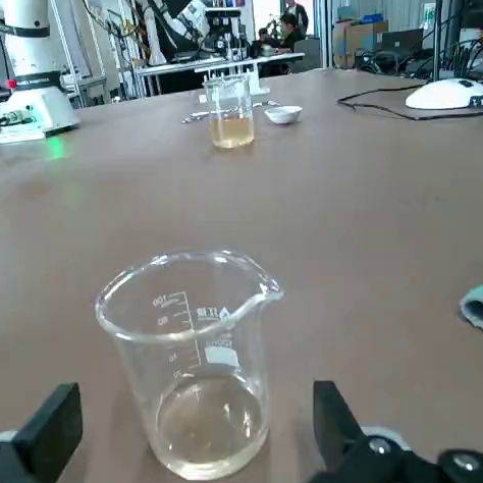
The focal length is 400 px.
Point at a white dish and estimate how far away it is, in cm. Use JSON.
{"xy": [283, 115], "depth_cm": 72.0}
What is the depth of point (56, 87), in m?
1.043
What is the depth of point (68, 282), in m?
0.308
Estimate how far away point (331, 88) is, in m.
1.122
